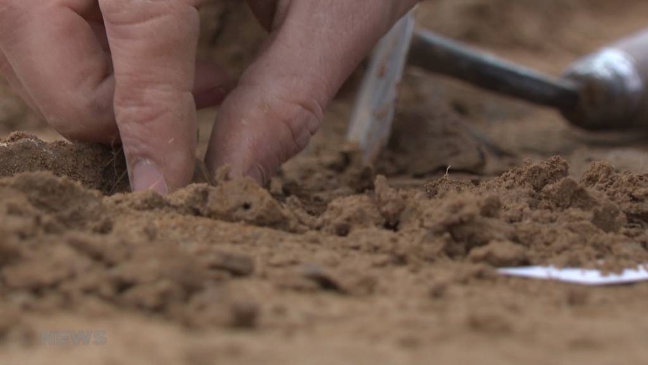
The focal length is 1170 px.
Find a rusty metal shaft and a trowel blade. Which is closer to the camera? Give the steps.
Rusty metal shaft: pixel (490, 71), depth ≈ 36.6 cm
Trowel blade: pixel (381, 91), depth ≈ 31.6 cm
Depths: 31.6 < 36.6
Closer: trowel blade
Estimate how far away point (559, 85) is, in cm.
37.7
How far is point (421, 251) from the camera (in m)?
0.20
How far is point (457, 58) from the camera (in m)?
0.36
